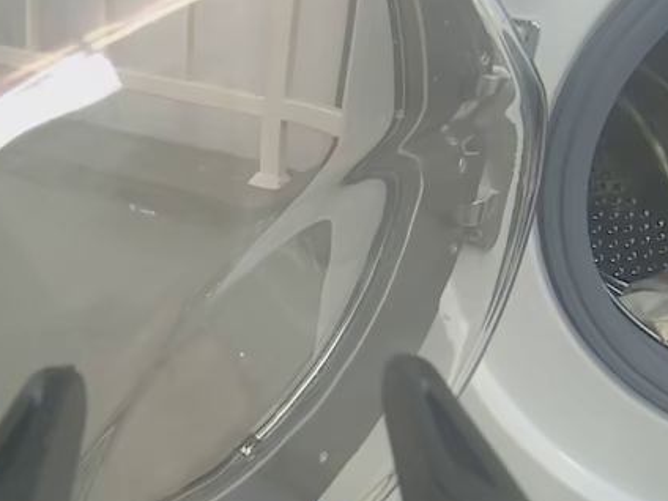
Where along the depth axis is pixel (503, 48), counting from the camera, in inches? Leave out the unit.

10.9

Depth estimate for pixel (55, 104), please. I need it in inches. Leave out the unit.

7.5

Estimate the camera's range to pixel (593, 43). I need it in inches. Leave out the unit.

16.9

